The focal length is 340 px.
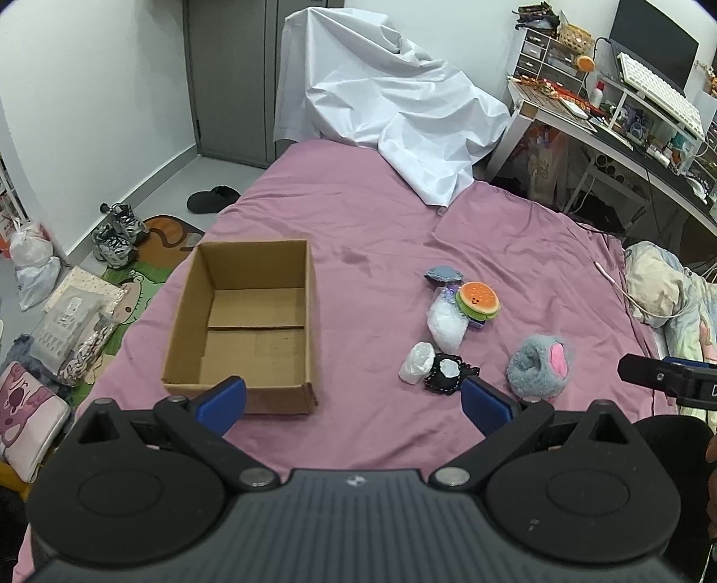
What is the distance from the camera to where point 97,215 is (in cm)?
101.6

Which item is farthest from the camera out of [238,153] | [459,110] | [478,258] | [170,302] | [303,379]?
[238,153]

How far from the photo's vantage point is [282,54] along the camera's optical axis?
0.672m

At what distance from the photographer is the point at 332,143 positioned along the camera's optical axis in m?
0.715

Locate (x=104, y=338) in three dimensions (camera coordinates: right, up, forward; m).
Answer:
(-0.750, -0.117, 0.786)

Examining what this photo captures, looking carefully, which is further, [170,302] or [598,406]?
[170,302]

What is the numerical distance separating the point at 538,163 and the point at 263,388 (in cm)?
100.3

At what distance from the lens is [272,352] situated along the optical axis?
0.400 m

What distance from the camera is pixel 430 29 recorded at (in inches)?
30.43

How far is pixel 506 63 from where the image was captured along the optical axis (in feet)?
2.560

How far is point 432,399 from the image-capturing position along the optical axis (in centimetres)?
37.2

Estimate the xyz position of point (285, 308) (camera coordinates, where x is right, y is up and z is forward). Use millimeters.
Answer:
(-93, -11, 435)

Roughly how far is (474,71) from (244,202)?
841 millimetres

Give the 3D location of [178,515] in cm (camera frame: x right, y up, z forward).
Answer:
(-3.1, -3.8, 4.4)

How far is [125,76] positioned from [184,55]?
33.9 cm

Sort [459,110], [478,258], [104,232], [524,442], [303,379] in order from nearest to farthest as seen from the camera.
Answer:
[524,442] → [303,379] → [478,258] → [459,110] → [104,232]

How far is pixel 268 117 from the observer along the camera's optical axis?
122.7cm

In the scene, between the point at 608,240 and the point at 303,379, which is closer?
the point at 303,379

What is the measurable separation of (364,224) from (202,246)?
10.75 inches

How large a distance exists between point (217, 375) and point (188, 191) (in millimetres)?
1206

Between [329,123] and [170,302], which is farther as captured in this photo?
[329,123]

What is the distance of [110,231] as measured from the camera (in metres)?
0.939

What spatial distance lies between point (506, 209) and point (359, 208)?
12.07 inches
